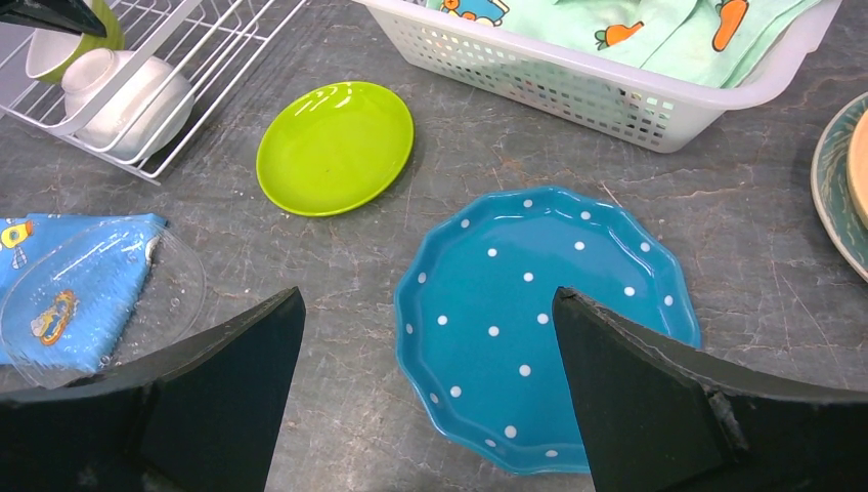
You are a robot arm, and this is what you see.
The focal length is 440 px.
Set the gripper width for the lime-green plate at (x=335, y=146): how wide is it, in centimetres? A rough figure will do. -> 15 cm.
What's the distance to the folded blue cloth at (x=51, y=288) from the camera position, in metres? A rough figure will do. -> 0.39 m.
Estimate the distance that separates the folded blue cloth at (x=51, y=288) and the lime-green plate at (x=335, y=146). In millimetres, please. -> 284 mm.
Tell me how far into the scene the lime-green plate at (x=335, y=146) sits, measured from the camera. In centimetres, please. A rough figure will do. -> 42 cm.
